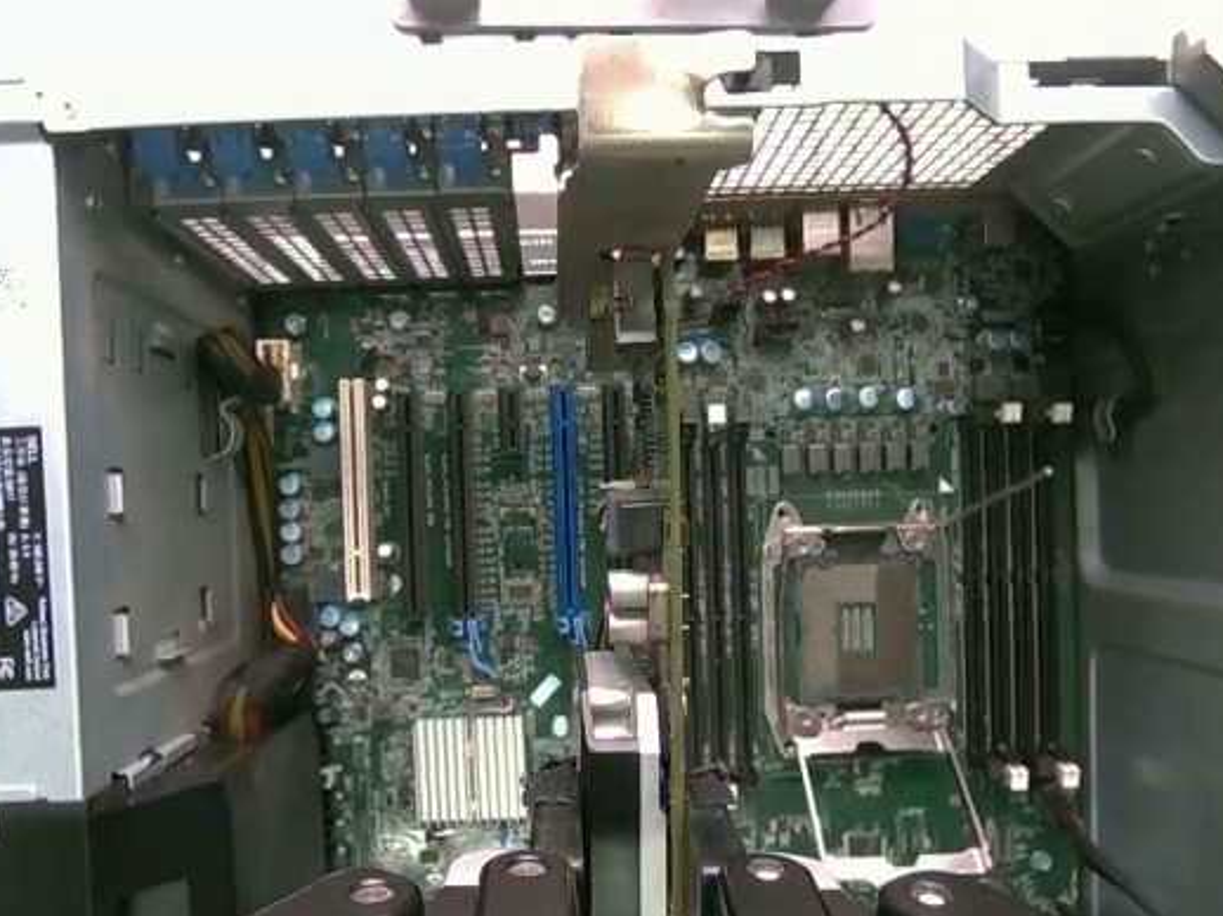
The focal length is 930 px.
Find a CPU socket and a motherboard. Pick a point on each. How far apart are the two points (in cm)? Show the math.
CPU socket: pixel (855, 631), depth ≈ 37.3 cm
Motherboard: pixel (872, 395), depth ≈ 36.9 cm
Difference across the image ≈ 9.4 cm
Depth difference = 37.3 − 36.9 = 0.4 cm
Straight-line distance = √(difference across the image² + depth difference²) = √(9.4² + 0.4²) = 9.4 cm
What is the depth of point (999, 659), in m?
0.374
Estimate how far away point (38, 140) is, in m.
0.225
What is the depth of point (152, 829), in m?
0.241
